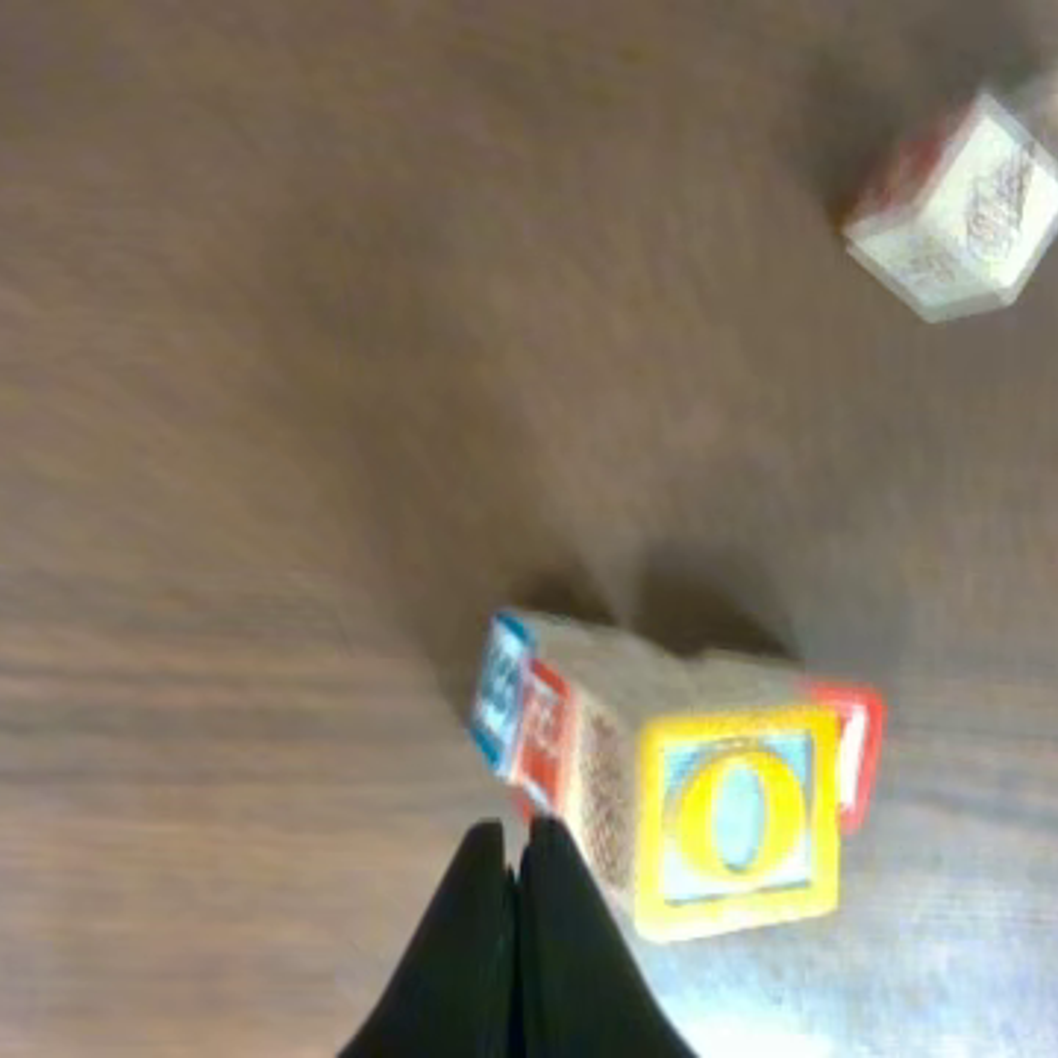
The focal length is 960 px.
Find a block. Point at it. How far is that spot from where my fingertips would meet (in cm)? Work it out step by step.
Where the fingertips would meet: at (515, 869), depth ≈ 9.5 cm
Block: at (965, 207), depth ≈ 20.2 cm
Ahead = object depth - fingertip depth = 20.2 - 9.5 = 10.7 cm
Right of the fingertips ≈ 9.5 cm
Down from the fingertips ≈ -10.3 cm
Total distance = √(ahead² + right² + down²) = √(10.7² + 9.5² + (-10.3)²) = 17.6 cm
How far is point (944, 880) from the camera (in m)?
0.249
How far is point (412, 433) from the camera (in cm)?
20.7
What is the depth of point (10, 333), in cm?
18.6
